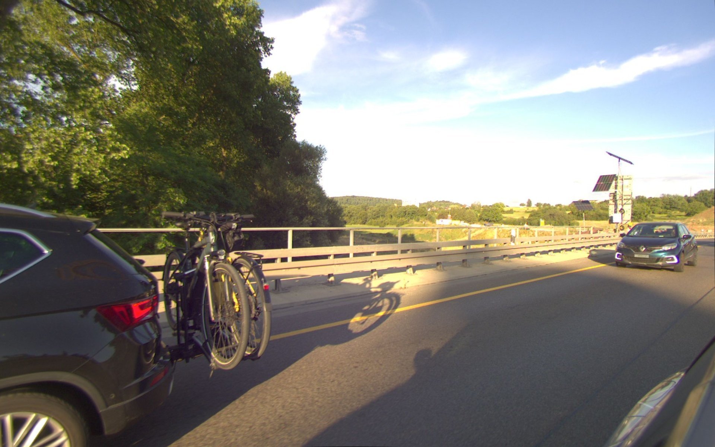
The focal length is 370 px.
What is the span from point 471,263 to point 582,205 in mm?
22176

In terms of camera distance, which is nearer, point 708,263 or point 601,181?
point 708,263

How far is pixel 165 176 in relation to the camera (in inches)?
865

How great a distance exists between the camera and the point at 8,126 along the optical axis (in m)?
14.7

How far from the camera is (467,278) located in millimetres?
9926

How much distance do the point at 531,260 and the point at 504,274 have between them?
3643mm

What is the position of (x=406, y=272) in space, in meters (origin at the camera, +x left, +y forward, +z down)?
(-1.46, 9.92, 1.37)

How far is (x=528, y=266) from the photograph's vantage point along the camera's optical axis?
12.4 meters

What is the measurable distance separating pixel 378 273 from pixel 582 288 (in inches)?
181

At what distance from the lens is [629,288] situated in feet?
27.4

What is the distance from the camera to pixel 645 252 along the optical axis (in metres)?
11.9

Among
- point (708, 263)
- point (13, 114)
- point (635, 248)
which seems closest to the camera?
point (635, 248)

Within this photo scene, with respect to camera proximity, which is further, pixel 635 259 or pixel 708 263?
pixel 708 263

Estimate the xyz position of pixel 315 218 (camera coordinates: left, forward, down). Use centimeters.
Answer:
(384, 3823, -11)

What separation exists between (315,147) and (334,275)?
3517cm

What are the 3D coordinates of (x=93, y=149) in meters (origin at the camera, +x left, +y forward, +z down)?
(10.12, 14.42, -2.63)

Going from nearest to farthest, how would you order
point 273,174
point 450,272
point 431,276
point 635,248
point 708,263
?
1. point 431,276
2. point 450,272
3. point 635,248
4. point 708,263
5. point 273,174

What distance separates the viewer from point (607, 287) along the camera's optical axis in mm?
8622

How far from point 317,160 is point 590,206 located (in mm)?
28464

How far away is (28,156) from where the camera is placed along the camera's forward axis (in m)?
14.0

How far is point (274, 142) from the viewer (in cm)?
5541

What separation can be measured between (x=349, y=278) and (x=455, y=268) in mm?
3903

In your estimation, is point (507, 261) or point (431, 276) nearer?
point (431, 276)
